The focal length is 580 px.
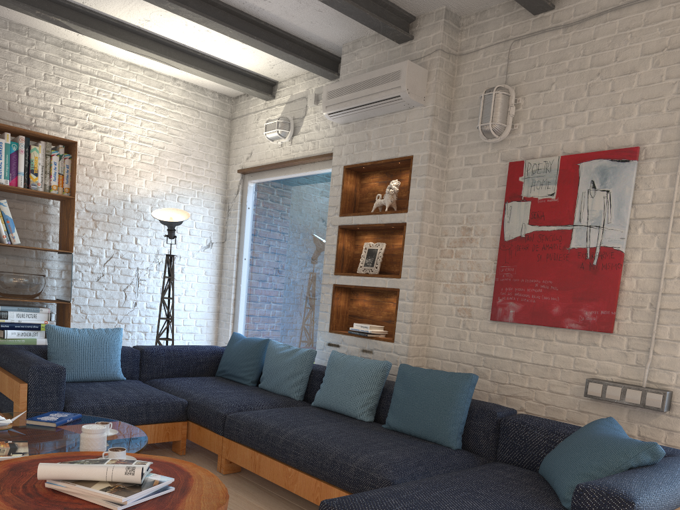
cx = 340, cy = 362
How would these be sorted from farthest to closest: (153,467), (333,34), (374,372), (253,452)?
1. (333,34)
2. (374,372)
3. (253,452)
4. (153,467)

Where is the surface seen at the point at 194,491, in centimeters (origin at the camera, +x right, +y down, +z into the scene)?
(-51, 45, 205)

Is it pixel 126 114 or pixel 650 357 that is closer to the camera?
pixel 650 357

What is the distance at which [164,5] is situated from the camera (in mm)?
3669

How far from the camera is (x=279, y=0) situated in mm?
3764

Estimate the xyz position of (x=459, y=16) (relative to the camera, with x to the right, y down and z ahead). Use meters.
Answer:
(0.77, -2.23, 3.73)

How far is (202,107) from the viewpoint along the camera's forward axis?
557 cm

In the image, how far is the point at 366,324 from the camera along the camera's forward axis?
14.0 ft

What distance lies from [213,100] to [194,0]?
1900mm

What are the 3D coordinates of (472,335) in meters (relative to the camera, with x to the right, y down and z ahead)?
(0.85, -0.18, 3.71)

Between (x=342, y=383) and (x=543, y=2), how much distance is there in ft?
8.08

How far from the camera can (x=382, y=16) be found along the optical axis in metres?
3.68

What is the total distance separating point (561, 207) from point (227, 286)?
11.7 feet

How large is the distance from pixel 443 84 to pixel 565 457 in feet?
8.36

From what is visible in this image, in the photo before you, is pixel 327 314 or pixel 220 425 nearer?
pixel 220 425

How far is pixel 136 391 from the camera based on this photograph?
12.7ft

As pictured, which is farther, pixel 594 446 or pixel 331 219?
pixel 331 219

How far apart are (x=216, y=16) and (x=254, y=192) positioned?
192 centimetres

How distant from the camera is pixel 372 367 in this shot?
11.9 feet

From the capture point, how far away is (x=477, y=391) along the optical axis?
145 inches

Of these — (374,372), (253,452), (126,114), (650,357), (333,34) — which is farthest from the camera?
(126,114)

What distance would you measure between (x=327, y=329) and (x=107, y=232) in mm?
2257

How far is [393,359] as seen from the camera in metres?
3.98
